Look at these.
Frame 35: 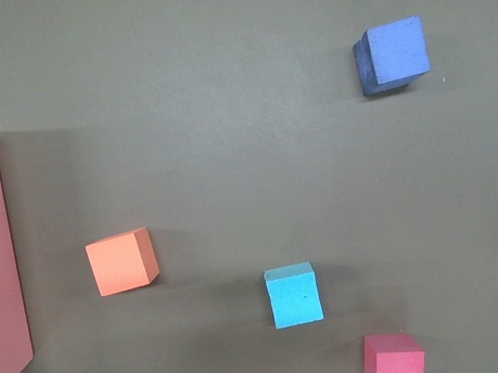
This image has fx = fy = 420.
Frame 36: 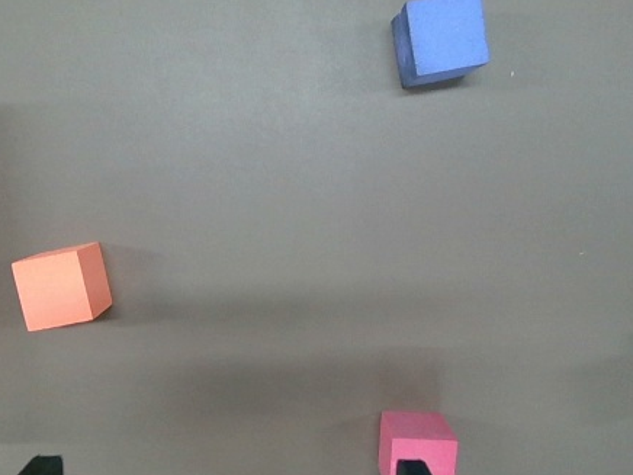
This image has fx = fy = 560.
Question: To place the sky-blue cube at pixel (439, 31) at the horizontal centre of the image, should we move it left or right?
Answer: Left.

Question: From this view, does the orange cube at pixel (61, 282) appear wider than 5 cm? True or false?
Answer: True.

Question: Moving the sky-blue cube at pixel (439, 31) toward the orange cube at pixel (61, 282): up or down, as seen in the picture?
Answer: Down.

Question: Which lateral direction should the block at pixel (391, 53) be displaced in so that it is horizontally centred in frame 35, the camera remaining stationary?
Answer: Left.

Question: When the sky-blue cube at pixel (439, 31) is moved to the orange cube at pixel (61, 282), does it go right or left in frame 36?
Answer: Left.

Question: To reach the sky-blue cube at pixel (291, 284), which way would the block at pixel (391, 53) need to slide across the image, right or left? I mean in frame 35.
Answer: Left.

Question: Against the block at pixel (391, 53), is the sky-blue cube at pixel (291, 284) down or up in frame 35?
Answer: Down.

